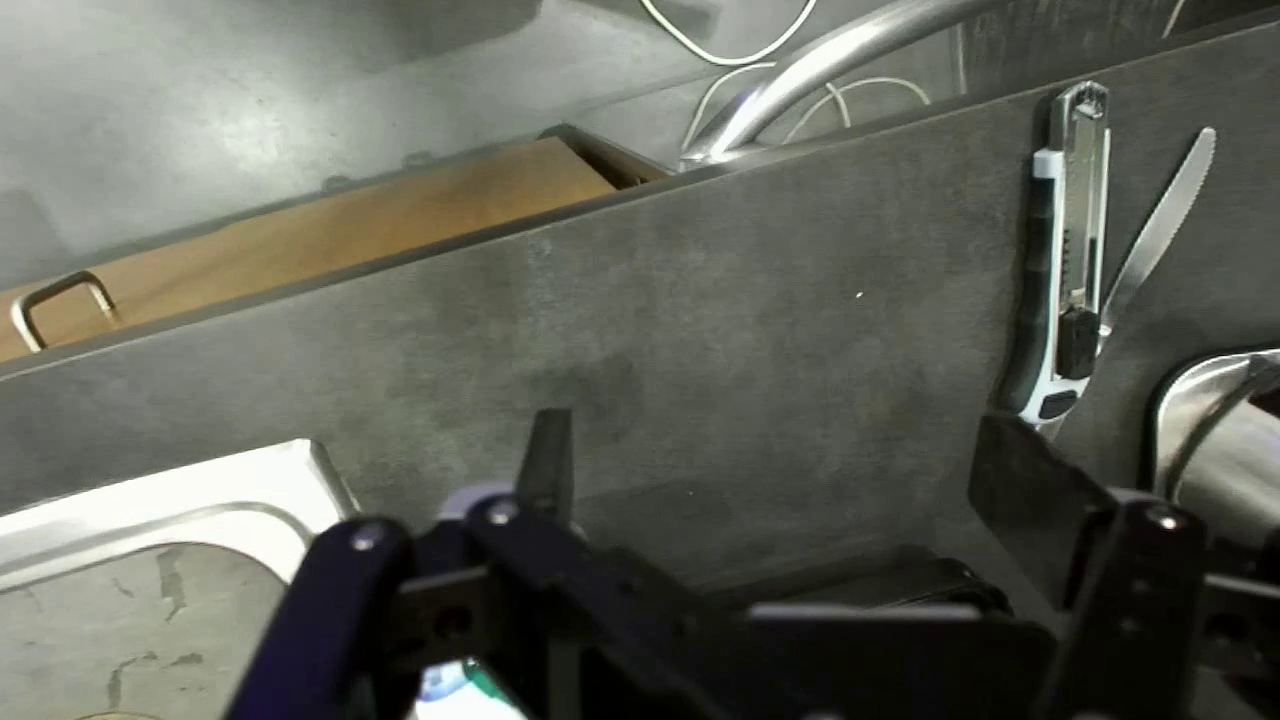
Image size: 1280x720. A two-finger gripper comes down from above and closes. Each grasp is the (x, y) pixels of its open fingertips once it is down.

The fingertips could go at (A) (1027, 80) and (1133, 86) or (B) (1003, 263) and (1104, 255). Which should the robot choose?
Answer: B

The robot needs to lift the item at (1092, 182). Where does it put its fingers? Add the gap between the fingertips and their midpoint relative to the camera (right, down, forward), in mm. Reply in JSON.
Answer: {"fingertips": [[991, 280], [1110, 279]], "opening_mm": 67, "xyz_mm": [204, -40, 364]}

